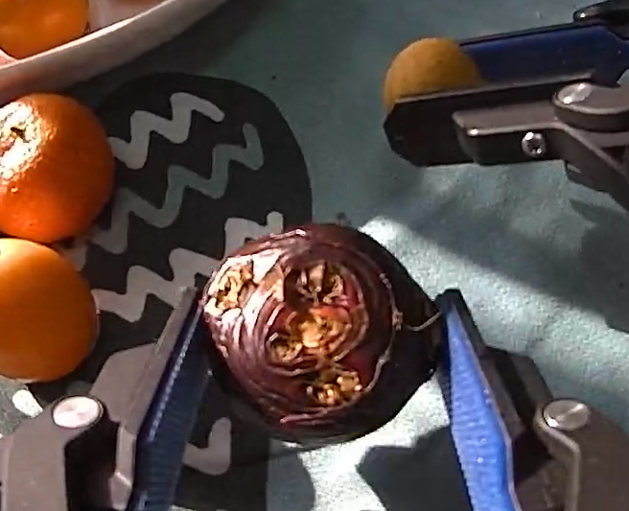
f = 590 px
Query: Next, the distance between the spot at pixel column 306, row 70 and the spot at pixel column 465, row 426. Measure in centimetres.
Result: Roughly 15.0 cm.
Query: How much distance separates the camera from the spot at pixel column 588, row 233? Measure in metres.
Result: Looks like 0.171 m.
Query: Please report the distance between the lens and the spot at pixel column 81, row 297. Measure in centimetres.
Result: Close to 13.8 cm.
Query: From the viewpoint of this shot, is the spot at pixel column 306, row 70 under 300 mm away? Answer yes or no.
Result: yes
